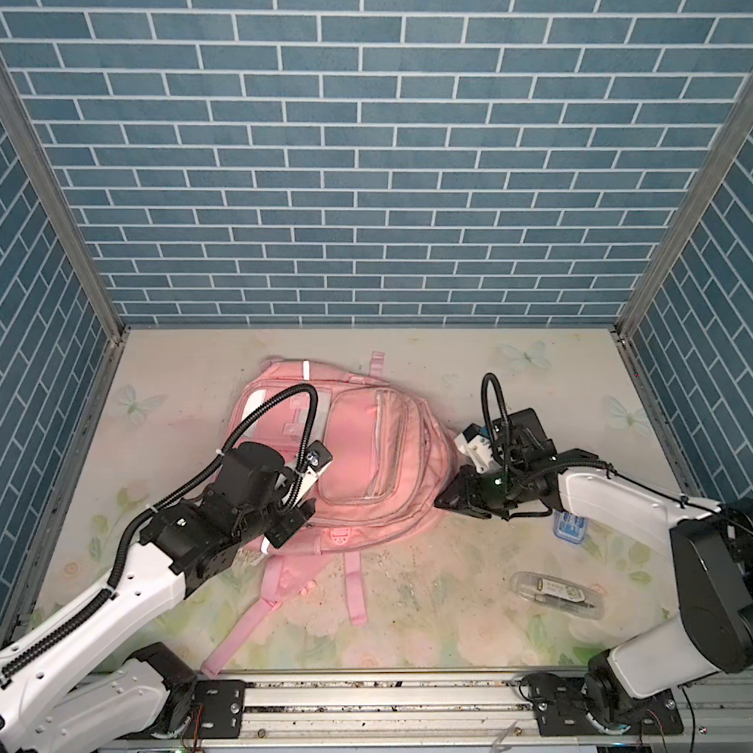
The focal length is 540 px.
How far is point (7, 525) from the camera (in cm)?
88.7
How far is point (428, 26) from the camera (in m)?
0.80
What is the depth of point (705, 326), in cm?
100.7
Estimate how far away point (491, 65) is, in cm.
83.9
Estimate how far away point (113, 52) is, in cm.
82.4
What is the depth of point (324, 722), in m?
0.74
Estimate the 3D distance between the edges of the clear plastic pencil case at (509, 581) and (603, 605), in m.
0.15
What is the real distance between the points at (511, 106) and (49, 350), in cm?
93.4
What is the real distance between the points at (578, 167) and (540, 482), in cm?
61.9
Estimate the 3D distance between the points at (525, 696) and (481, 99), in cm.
91.6
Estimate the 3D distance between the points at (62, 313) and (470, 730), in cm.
101.1
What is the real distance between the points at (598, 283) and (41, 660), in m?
1.18
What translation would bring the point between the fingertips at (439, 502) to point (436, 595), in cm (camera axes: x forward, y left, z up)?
-3.6, 1.2, -13.9
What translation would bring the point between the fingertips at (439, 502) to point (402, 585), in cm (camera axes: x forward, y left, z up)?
-2.8, 6.5, -12.7
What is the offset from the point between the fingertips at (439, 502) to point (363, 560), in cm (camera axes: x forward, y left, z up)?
-0.6, 12.8, -9.4
